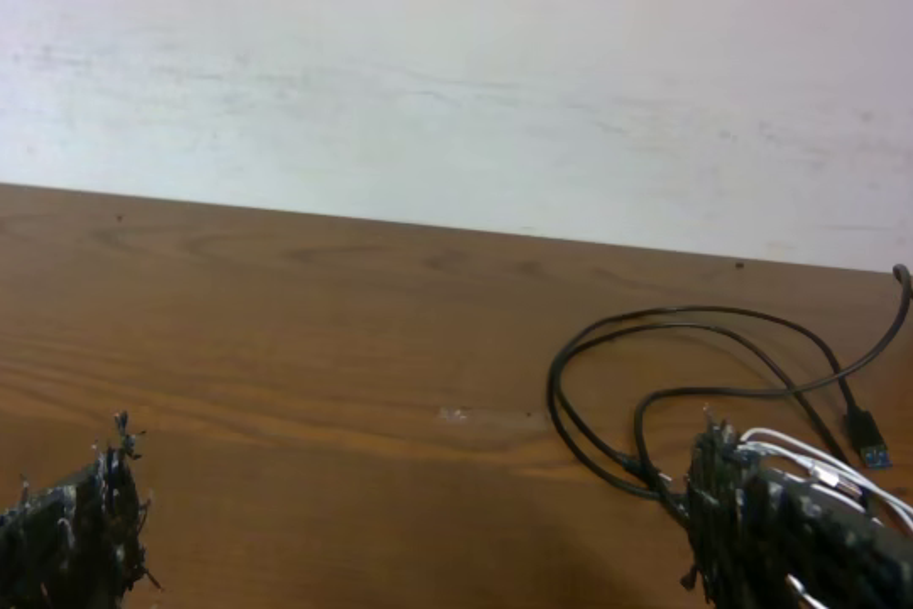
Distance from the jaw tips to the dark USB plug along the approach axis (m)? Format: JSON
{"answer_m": 0.216}

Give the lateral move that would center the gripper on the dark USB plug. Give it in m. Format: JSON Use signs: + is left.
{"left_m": -0.302}

